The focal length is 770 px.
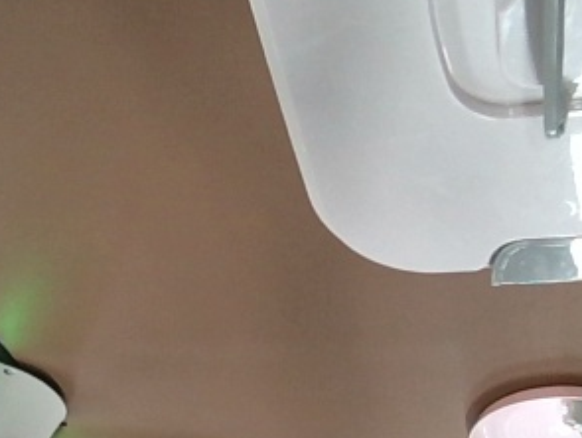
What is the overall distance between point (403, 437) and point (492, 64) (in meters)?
0.584

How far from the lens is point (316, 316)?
0.698 metres

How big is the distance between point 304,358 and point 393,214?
15.38 inches

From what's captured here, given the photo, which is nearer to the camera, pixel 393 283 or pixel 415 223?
pixel 415 223

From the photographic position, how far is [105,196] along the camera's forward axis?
62.7 centimetres

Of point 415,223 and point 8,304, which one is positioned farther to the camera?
point 8,304

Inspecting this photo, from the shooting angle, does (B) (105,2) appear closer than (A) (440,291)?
Yes

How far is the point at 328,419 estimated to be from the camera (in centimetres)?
82.1

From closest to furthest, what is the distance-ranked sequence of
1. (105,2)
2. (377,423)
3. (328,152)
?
(328,152) → (105,2) → (377,423)

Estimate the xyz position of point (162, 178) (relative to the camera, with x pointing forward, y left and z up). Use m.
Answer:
(0.605, 0.102, 0.031)

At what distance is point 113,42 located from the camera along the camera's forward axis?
52.2 centimetres

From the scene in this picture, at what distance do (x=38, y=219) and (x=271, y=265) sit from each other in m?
0.209

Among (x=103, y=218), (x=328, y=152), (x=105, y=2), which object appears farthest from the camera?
(x=103, y=218)

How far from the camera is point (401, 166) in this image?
36.4 cm

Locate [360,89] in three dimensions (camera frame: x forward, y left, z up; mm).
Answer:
(339, -29, 55)

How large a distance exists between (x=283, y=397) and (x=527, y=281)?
456 mm

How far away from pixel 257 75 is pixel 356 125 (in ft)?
0.609

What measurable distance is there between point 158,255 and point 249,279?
3.26 inches

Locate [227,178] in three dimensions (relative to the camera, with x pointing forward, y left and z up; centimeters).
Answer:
(59.4, 4.9, 3.0)

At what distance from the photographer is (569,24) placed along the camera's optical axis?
307 millimetres

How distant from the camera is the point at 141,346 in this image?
77.9cm

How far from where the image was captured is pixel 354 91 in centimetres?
34.1

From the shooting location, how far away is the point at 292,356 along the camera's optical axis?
2.456 feet
